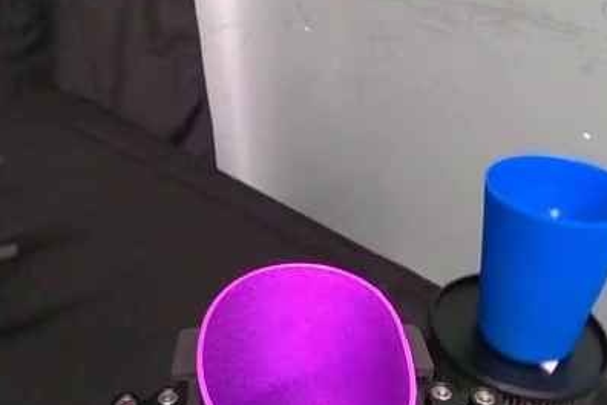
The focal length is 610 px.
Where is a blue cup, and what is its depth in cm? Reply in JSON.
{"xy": [540, 246], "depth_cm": 24.0}
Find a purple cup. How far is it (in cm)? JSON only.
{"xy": [305, 361], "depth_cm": 17.2}
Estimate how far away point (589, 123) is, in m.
0.604
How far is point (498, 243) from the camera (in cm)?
25.6
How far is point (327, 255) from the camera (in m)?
0.510
